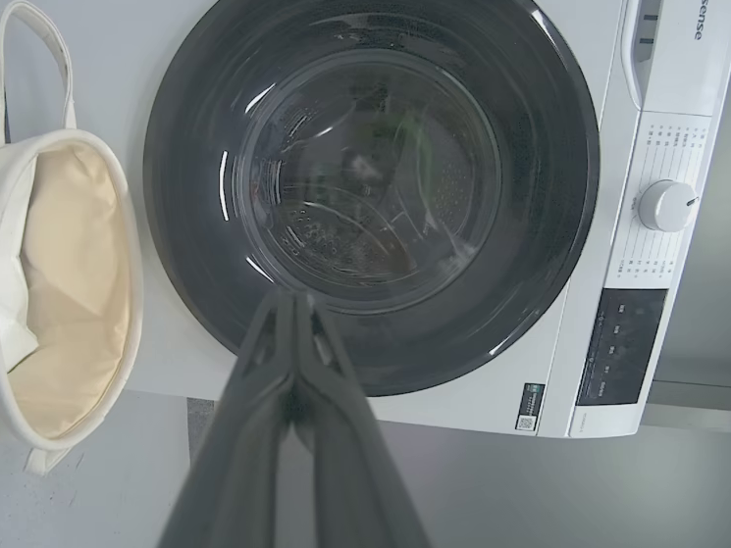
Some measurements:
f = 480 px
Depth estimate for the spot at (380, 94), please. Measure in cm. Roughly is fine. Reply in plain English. Its depth is about 54 cm.
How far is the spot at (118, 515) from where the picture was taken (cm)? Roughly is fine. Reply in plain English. I'd say 101 cm.
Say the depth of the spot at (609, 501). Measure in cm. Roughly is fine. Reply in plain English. I'd estimate 172 cm.
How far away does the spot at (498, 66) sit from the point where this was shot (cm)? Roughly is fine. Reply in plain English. Depth: 50 cm.
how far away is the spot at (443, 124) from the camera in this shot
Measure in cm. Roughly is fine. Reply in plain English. 54 cm.
